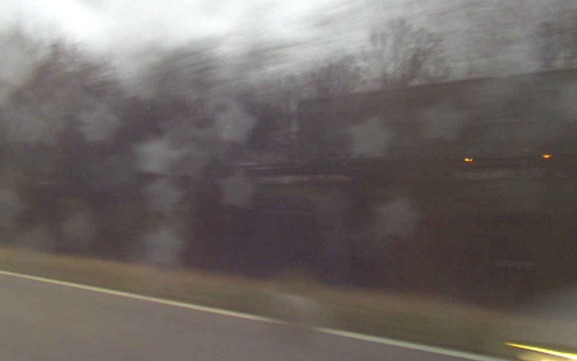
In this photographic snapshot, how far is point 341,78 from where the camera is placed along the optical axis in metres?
10.6

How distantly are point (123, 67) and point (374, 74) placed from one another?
25.1 feet

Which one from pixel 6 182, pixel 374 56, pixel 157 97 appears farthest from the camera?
pixel 6 182

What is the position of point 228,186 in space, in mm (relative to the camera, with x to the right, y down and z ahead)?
(-1288, 114, 12166)

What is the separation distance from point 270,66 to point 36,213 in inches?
314

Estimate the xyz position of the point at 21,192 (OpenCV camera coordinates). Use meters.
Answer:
(-7.73, 0.34, 15.88)

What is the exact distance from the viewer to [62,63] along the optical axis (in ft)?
61.0

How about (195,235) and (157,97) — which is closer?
(195,235)

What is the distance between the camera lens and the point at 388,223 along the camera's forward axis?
10.2 m

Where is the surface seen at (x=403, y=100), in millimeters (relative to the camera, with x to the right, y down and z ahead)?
(1939, -1336, 10407)

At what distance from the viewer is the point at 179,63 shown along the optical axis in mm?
14751

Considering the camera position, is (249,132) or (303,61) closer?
(303,61)

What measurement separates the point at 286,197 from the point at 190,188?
2.29 metres

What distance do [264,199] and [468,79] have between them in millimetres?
4548

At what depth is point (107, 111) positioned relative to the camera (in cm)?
1592

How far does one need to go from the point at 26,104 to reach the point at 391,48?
11.1m

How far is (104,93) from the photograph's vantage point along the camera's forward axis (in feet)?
52.2

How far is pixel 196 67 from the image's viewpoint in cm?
1328

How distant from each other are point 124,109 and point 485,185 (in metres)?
9.16

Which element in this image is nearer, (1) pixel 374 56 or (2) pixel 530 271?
(1) pixel 374 56

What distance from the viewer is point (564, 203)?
11628 mm

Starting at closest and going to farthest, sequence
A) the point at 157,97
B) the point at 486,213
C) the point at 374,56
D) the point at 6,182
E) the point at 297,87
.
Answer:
1. the point at 486,213
2. the point at 374,56
3. the point at 297,87
4. the point at 157,97
5. the point at 6,182

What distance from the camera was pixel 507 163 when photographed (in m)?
9.37
